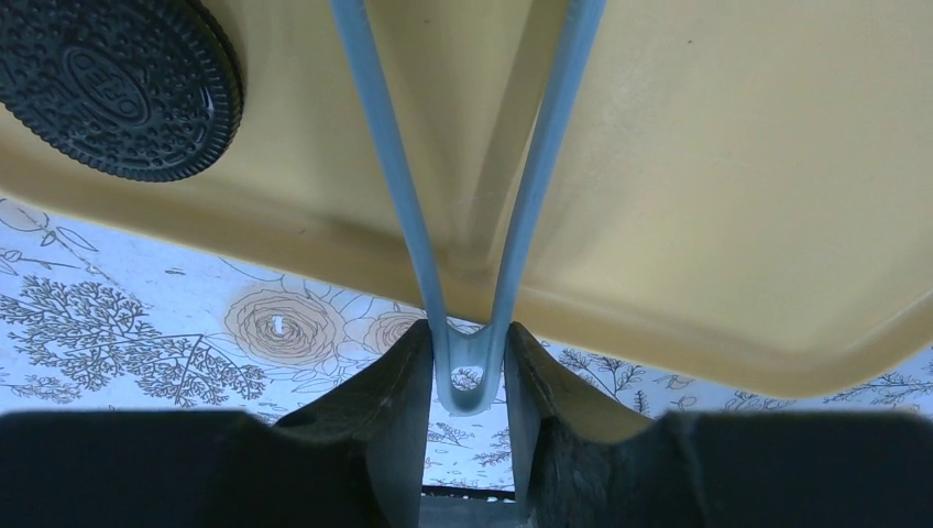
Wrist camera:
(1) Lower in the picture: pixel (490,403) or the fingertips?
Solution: In the picture, pixel (490,403) appears lower than the fingertips.
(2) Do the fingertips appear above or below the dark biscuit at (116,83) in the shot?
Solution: In the shot, the fingertips are below the dark biscuit at (116,83).
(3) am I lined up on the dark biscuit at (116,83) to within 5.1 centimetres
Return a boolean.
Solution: false
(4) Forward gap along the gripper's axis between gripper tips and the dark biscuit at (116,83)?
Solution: Roughly 0.6 centimetres ahead of the tips.
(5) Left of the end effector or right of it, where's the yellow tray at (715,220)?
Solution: Looks like right.
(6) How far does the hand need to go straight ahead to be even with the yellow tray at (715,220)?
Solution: Approximately 2.1 centimetres.
